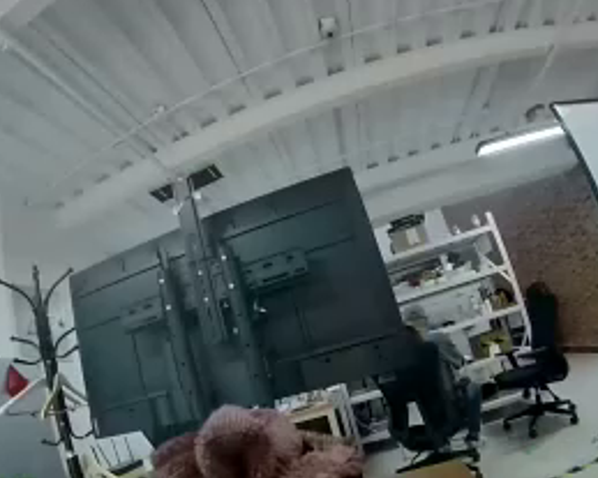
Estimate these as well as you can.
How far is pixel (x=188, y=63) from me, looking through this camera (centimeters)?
Somewhere near 211.5 cm.
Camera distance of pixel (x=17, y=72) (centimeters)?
Maybe 163.7 cm.
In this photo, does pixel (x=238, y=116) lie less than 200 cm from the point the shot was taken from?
No.
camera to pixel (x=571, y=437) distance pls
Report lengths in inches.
It's about 76.4 in away.
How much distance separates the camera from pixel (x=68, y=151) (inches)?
91.3 in from the camera.
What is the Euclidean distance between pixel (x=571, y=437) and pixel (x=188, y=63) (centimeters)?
Estimated: 361.6 cm.
